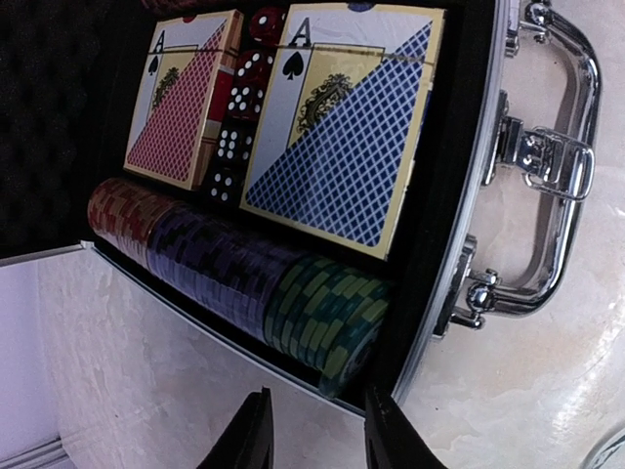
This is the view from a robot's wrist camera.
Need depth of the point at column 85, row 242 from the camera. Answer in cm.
19.0 cm
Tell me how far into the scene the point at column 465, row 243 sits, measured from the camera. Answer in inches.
3.7 in
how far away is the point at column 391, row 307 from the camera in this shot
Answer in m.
0.104 m
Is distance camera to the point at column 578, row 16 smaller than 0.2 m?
Yep
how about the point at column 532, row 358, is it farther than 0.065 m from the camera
Yep
